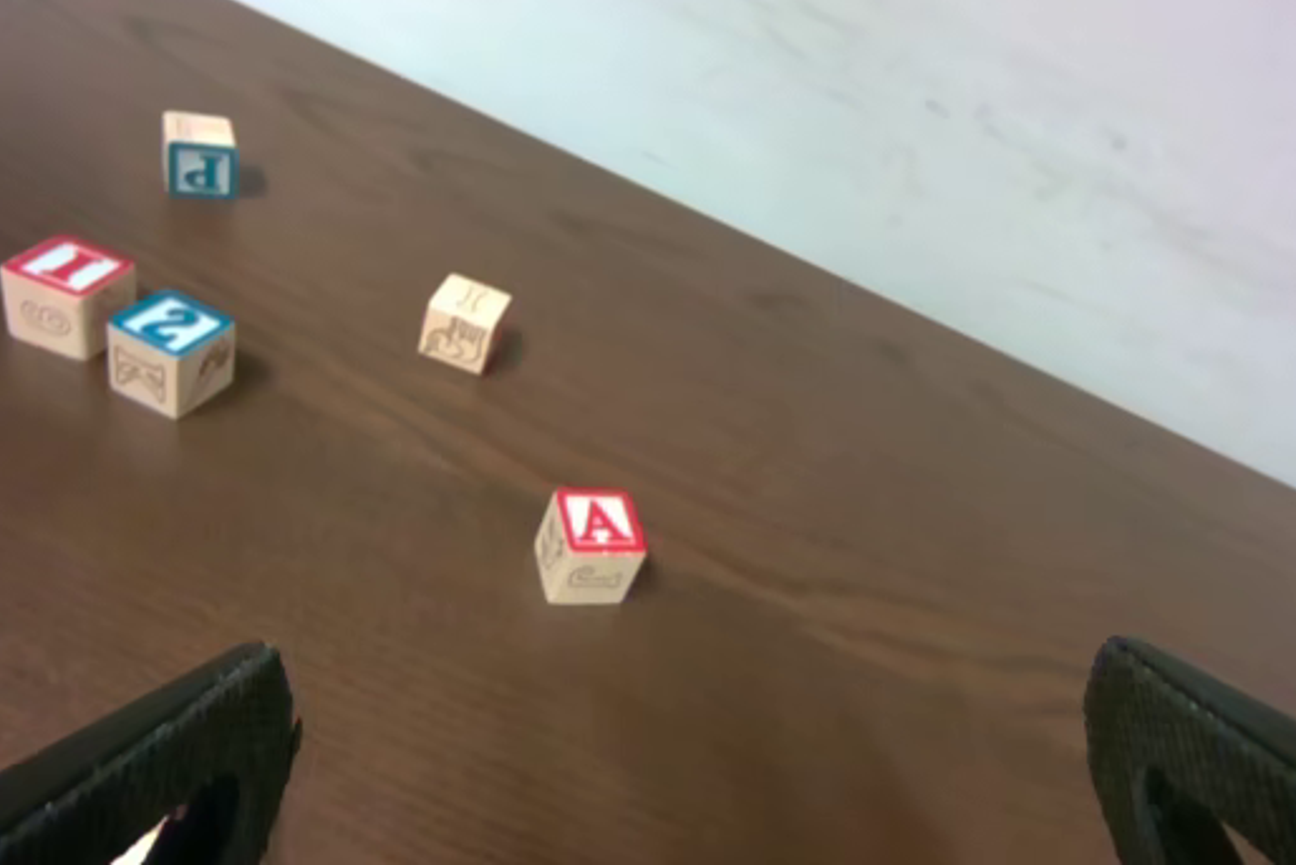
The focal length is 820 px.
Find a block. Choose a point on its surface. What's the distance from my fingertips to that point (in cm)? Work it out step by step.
Where the fingertips would meet: pixel (673, 708), depth ~ 9.5 cm
Block: pixel (64, 281), depth ~ 28.7 cm
Ahead = object depth - fingertip depth = 28.7 - 9.5 = 19.2 cm
Right of the fingertips ~ -21.6 cm
Down from the fingertips ~ -8.0 cm
Straight-line distance = sqrt(ahead**2 + right**2 + down**2) = sqrt(19.2**2 + (-21.6)**2 + (-8.0)**2) = 30.0 cm
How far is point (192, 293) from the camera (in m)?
0.352
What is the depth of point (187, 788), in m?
0.080
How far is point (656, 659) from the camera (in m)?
0.295
